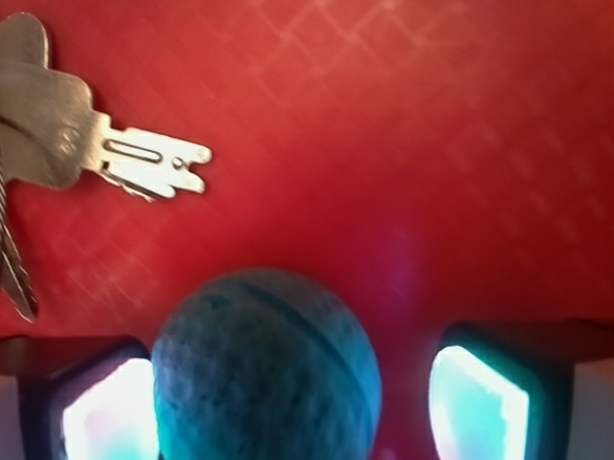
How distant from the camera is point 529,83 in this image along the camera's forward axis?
0.08m

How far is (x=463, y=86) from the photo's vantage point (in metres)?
0.08

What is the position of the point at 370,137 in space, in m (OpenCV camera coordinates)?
(0.016, -0.024, 0.089)

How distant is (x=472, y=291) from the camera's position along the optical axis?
0.09 meters

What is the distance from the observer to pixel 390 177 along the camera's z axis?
0.09 meters

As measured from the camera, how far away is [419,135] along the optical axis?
87 millimetres

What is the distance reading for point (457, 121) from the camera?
85mm

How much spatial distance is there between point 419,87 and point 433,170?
0.067 feet

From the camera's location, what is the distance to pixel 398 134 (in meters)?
0.09

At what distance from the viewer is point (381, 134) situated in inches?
3.49

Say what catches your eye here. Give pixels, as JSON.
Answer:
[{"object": "keys", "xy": [56, 135]}, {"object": "dimpled blue ball", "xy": [267, 381]}]

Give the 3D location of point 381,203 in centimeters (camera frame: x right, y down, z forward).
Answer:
(2.0, -0.7, 9.2)
